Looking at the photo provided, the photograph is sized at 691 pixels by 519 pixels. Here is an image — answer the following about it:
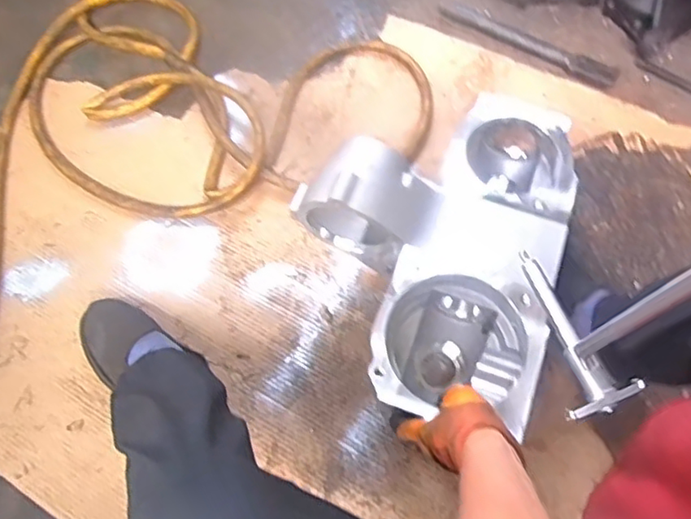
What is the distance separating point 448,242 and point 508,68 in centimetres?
44.8

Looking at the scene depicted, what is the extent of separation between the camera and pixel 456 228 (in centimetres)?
76.3

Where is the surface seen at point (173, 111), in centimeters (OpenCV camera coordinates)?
(-29.2, -25.2, 103.0)

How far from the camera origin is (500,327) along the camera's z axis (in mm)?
754

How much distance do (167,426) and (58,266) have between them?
0.507m

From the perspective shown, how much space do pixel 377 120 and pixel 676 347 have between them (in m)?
0.582

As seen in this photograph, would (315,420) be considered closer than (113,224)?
Yes

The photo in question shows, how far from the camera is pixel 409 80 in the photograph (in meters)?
1.045

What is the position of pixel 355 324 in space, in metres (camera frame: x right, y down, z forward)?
(0.015, 0.094, 0.884)

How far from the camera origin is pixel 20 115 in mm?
1069

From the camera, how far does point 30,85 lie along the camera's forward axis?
1094 millimetres

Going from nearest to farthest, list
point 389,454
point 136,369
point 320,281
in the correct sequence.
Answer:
point 136,369 < point 389,454 < point 320,281

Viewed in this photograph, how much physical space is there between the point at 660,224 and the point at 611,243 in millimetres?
82

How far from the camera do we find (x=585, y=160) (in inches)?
37.85

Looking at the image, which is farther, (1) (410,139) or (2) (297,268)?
(1) (410,139)

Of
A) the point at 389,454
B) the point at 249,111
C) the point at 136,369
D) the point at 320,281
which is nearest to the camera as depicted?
the point at 136,369

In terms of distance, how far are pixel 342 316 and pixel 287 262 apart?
0.120 m

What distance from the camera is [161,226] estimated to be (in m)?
0.970

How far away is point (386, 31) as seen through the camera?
1.138 m

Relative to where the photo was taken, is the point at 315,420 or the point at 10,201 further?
the point at 10,201

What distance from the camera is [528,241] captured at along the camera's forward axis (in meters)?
0.758

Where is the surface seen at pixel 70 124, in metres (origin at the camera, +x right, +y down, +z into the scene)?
(-0.485, -0.237, 1.068)

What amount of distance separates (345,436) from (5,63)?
97.5 cm
